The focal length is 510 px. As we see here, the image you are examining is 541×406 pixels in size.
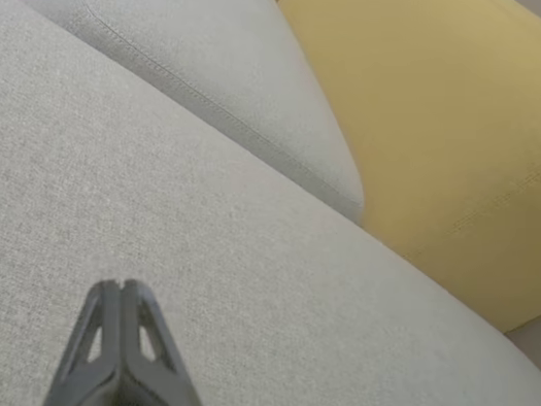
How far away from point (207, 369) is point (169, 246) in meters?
0.076

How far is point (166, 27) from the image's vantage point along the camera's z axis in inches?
25.74

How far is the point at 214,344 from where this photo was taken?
26.4 cm

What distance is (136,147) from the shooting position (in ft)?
1.111

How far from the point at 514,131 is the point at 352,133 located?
0.292 m

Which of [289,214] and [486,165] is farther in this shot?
[486,165]

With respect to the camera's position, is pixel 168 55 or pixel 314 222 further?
pixel 168 55

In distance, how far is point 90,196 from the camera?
26.6 centimetres

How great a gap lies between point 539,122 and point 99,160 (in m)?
0.678

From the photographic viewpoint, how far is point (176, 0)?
72.7 cm

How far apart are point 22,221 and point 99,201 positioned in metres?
0.056

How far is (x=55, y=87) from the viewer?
0.320 m

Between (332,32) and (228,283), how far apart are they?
43.76 inches

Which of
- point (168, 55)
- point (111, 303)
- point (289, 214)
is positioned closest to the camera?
point (111, 303)

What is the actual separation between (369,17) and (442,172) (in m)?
0.528

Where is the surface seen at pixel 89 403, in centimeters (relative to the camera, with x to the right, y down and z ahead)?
(-2.5, 2.9, 6.6)

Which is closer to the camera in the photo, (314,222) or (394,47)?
(314,222)

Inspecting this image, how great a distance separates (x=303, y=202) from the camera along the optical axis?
20.32 inches

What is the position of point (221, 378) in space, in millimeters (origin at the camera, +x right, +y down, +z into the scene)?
(-23, 89, 252)

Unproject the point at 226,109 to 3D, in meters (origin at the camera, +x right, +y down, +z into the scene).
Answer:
(-0.058, -0.120, 0.673)

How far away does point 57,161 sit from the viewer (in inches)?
10.46

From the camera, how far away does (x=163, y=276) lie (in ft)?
0.877

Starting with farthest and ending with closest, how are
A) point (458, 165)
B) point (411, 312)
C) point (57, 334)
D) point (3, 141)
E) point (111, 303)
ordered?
point (458, 165)
point (411, 312)
point (3, 141)
point (57, 334)
point (111, 303)
